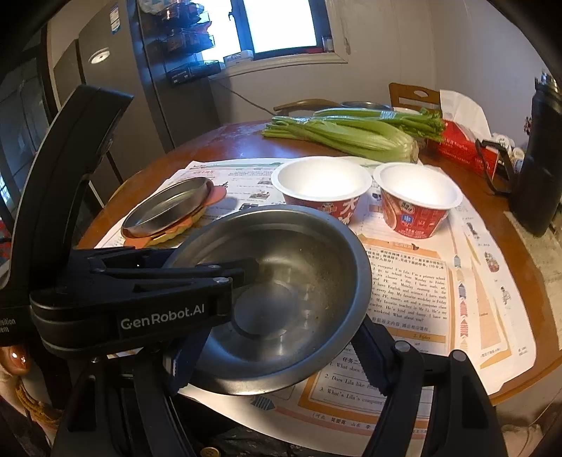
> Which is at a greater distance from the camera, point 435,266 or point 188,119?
point 188,119
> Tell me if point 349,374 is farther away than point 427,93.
Nope.
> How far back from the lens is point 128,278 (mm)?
81
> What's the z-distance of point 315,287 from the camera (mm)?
148
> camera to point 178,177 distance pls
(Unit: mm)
428
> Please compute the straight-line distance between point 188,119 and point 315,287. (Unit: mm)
1279
